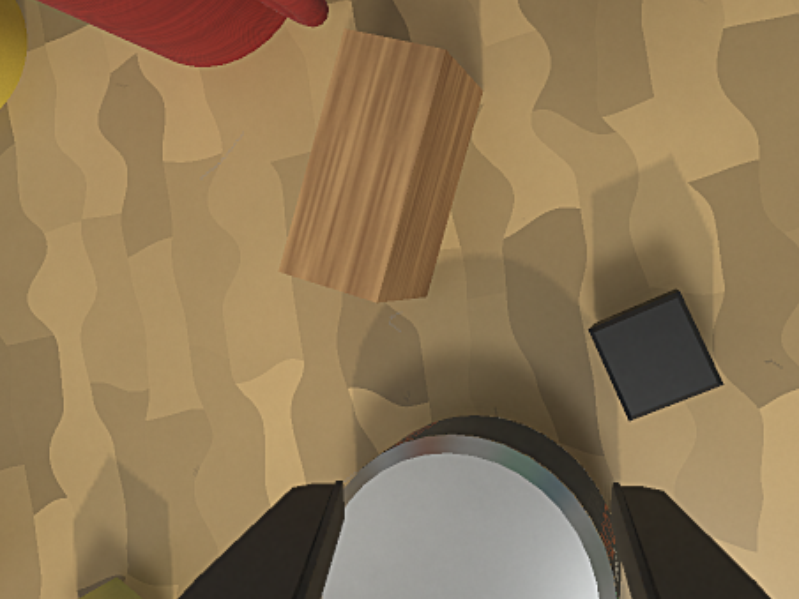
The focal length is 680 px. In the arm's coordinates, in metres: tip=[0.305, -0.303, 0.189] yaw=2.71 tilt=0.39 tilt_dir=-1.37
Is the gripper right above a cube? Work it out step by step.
Cube: pixel (654, 356)
Where the gripper would land: (578, 364)
Error right in the picture ≈ 0.023 m
Error up in the picture ≈ 0.006 m
Picture right, in the arm's axes = (cos(yaw), sin(yaw)) = (cos(2.71), sin(2.71)) = (-0.908, 0.418)
Picture up, in the arm's axes = (-sin(yaw), cos(yaw)) = (-0.418, -0.908)
Move = error right × picture right + error up × picture up = 0.023 × (-0.908, 0.418) + 0.006 × (-0.418, -0.908) = (-0.023, 0.004) m
Target = tip + move = (0.305, -0.303) + (-0.023, 0.004) = (0.282, -0.299) m
Length of the move = √((-0.023)² + 0.004²) = 0.023 m
Lined up (within 0.02 m)? 0.023 ≥ 0.02, so no
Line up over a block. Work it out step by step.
Block: pixel (382, 168)
Where the gripper would land: (578, 364)
Error right in the picture ≈ -0.049 m
Error up in the picture ≈ 0.057 m
Picture right, in the arm's axes = (cos(yaw), sin(yaw)) = (cos(2.71), sin(2.71)) = (-0.908, 0.418)
Picture up, in the arm's axes = (-sin(yaw), cos(yaw)) = (-0.418, -0.908)
Move = error right × picture right + error up × picture up = -0.049 × (-0.908, 0.418) + 0.057 × (-0.418, -0.908) = (0.021, -0.072) m
Target = tip + move = (0.305, -0.303) + (0.021, -0.072) = (0.326, -0.375) m
Length of the move = √(0.021² + (-0.072)²) = 0.075 m
Lined up before the move (within 0.02 m)? 0.075 ≥ 0.02, so no
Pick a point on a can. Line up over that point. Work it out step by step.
Can: pixel (474, 573)
Where the gripper would land: (578, 364)
Error right in the picture ≈ -0.025 m
Error up in the picture ≈ -0.051 m
Picture right, in the arm's axes = (cos(yaw), sin(yaw)) = (cos(2.71), sin(2.71)) = (-0.908, 0.418)
Picture up, in the arm's axes = (-sin(yaw), cos(yaw)) = (-0.418, -0.908)
Move = error right × picture right + error up × picture up = -0.025 × (-0.908, 0.418) + (-0.051) × (-0.418, -0.908) = (0.044, 0.036) m
Target = tip + move = (0.305, -0.303) + (0.044, 0.036) = (0.349, -0.267) m
Length of the move = √(0.044² + 0.036²) = 0.057 m
Lined up before the move (within 0.02 m)? 0.057 ≥ 0.02, so no
